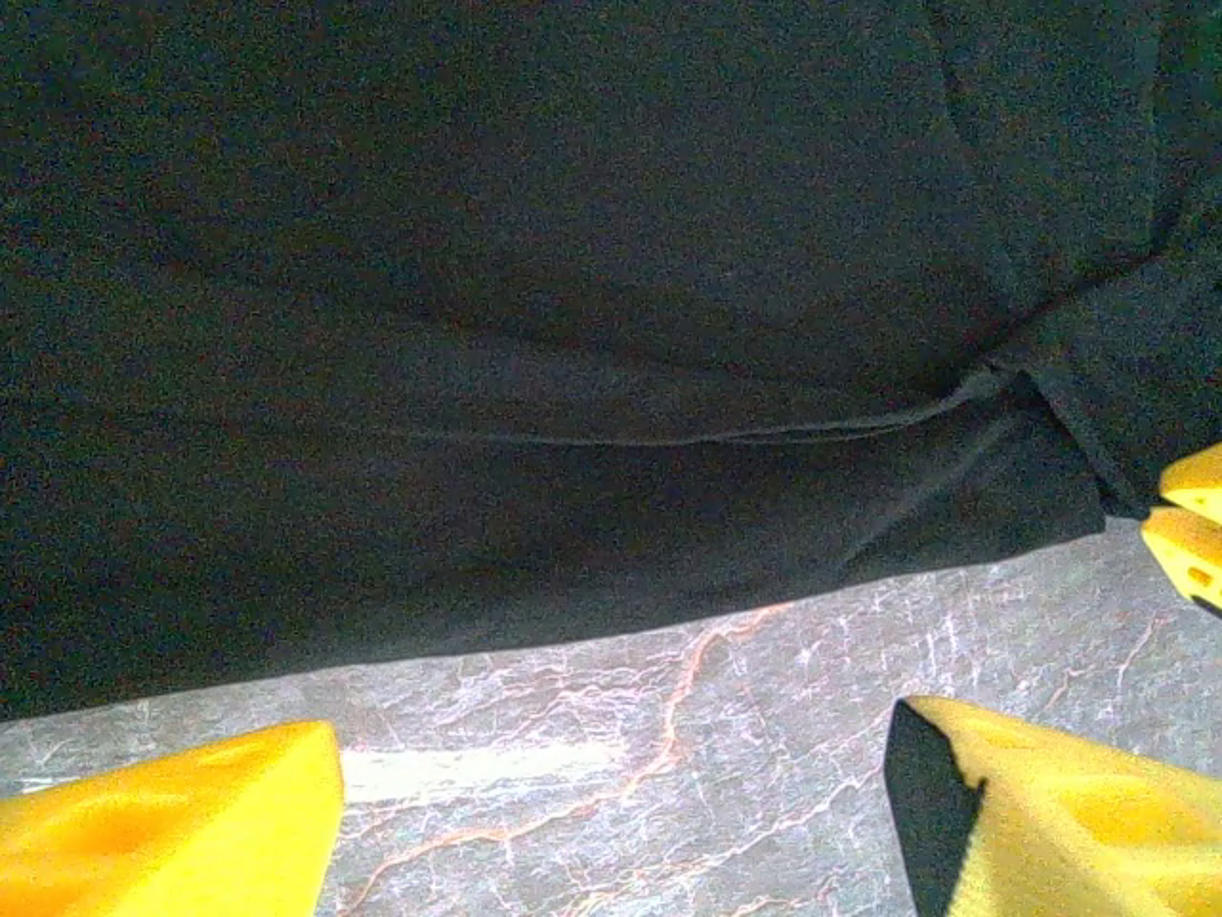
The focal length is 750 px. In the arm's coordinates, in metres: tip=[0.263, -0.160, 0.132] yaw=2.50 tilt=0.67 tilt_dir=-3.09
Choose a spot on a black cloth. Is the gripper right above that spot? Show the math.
Black cloth: pixel (440, 325)
Spot straight below the gripper: (381, 580)
Error right in the image ≈ 0.018 m
Error up in the image ≈ 0.067 m
Image right, in the arm's axes = (cos(yaw), sin(yaw)) = (cos(2.50), sin(2.50)) = (-0.801, 0.598)
Image up, in the arm's axes = (-sin(yaw), cos(yaw)) = (-0.598, -0.801)
Move = error right × image right + error up × image up = 0.018 × (-0.801, 0.598) + 0.067 × (-0.598, -0.801) = (-0.054, -0.043) m
Target = tip + move = (0.263, -0.160) + (-0.054, -0.043) = (0.209, -0.203) m
Length of the move = √((-0.054)² + (-0.043)²) = 0.069 m
Lined up (within 0.02 m)? 0.069 ≥ 0.02, so no
